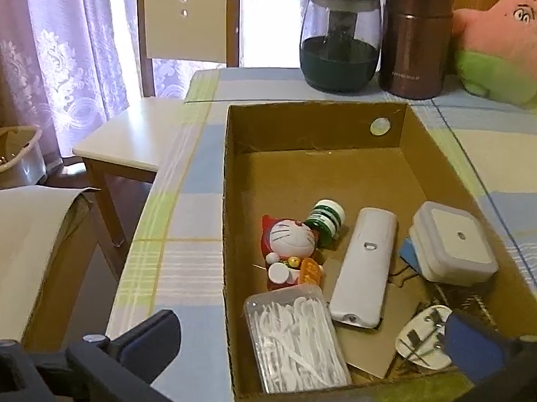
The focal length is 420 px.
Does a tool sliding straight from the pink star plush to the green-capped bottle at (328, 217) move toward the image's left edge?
yes
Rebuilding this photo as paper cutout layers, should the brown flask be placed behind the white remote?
yes
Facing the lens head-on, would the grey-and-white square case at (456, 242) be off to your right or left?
left
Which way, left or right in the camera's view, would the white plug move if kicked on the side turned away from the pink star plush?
right
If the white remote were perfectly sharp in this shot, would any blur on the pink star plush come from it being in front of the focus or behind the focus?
behind the focus
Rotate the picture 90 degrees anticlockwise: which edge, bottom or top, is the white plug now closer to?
top
